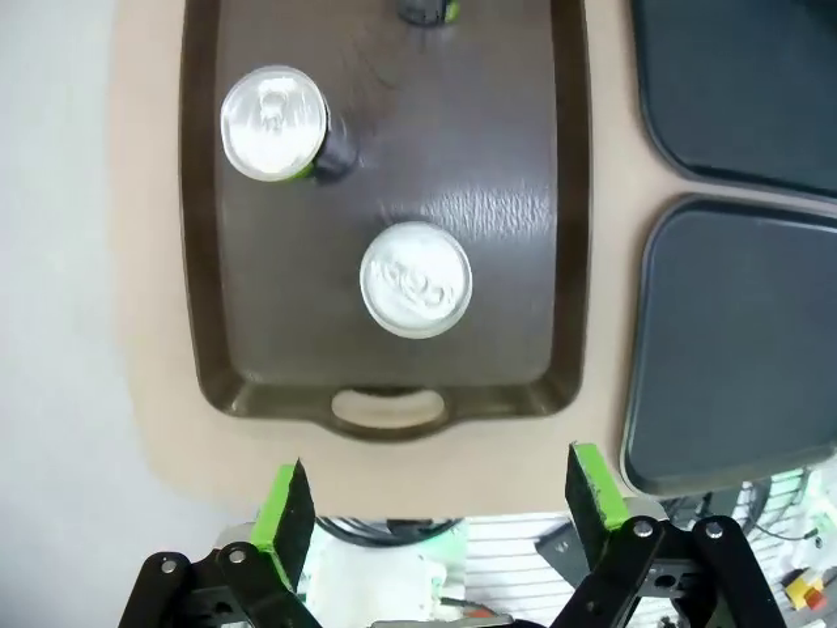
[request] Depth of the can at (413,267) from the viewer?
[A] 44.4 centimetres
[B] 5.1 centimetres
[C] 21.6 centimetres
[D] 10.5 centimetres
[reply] C
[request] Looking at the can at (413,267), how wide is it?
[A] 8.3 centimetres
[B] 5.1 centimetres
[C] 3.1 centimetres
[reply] B
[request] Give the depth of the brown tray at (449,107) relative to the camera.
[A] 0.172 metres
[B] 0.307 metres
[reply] B
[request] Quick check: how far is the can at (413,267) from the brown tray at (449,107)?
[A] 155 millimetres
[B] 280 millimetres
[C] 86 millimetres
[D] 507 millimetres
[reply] A
